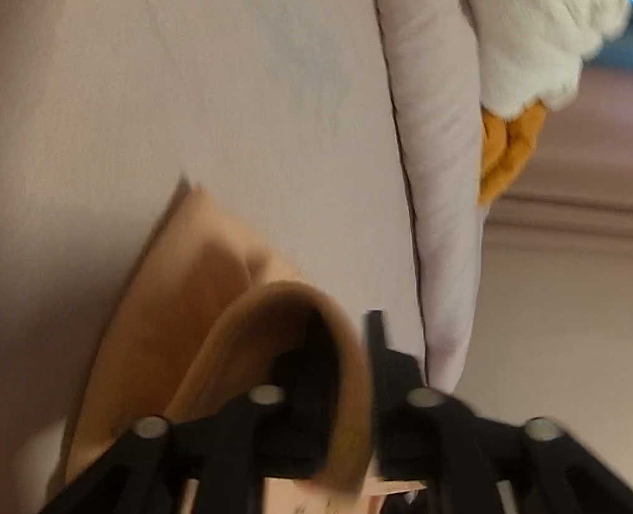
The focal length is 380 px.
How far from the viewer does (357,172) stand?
0.277 metres

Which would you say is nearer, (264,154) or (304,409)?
(304,409)

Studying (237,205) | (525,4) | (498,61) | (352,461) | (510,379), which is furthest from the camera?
(510,379)

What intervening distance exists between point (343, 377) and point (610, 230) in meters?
1.663

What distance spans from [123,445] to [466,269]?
0.492 metres

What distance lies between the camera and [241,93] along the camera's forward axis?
151 millimetres

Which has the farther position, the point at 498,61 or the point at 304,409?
the point at 498,61

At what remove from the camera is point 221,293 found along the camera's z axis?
5.67 inches

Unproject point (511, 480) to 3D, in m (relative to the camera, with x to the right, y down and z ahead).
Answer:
(0.037, 0.046, 0.060)

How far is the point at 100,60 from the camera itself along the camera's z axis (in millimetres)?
89

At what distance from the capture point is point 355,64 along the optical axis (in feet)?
0.801

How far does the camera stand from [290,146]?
0.193m

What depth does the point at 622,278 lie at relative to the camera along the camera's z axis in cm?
125.5

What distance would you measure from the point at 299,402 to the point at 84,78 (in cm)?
10.3

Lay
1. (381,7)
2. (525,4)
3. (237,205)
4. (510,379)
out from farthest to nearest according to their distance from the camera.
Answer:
(510,379)
(381,7)
(525,4)
(237,205)

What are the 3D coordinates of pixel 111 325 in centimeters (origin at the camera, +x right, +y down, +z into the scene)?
(-6.4, 2.2, 10.7)

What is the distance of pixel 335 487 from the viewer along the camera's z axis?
0.228 ft

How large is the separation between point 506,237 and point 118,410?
1643mm

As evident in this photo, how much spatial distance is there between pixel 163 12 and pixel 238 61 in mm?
46

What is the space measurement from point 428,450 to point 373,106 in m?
0.271

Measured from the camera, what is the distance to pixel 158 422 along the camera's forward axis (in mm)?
73

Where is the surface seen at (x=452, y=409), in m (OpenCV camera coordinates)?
(0.027, 0.032, 0.071)

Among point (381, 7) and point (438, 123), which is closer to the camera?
point (381, 7)
